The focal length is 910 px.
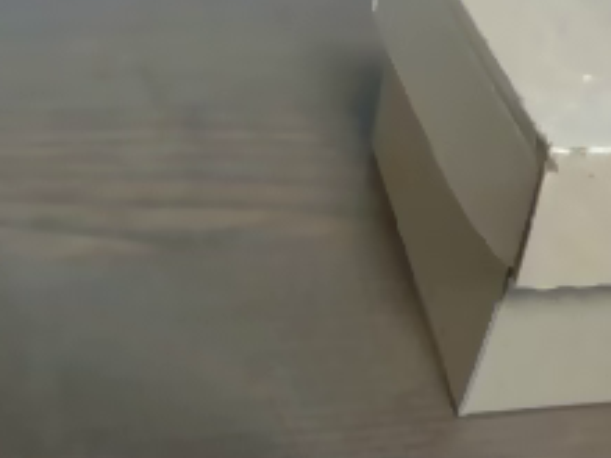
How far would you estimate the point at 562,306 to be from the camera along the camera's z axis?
9.65 inches

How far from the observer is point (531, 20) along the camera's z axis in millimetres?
244

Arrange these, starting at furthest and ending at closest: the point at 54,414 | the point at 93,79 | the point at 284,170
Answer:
1. the point at 93,79
2. the point at 284,170
3. the point at 54,414

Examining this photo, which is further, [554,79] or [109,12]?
[109,12]

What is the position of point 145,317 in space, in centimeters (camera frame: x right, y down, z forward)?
(-5.2, 2.9, 29.2)

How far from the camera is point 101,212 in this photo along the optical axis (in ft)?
1.072

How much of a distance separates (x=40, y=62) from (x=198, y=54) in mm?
70

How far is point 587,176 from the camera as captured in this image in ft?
0.678

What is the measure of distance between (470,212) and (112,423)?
0.119m

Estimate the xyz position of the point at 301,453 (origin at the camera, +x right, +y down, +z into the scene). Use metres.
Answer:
(-0.001, 0.065, 0.260)

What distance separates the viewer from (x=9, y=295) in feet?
0.964

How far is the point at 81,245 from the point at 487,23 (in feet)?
0.518

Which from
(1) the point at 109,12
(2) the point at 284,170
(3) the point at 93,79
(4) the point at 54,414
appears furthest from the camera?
(1) the point at 109,12

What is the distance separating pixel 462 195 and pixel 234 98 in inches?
6.34

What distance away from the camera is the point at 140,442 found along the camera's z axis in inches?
10.15

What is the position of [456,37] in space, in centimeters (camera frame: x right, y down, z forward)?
(4.1, -5.2, 24.9)

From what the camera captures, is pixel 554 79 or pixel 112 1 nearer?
pixel 554 79

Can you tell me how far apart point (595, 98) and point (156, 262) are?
0.158 metres

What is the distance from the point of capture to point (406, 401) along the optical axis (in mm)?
277

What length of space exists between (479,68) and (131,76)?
7.71 inches

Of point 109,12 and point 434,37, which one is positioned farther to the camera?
point 109,12

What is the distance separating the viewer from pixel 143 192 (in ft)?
1.103

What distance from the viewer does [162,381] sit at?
0.274m
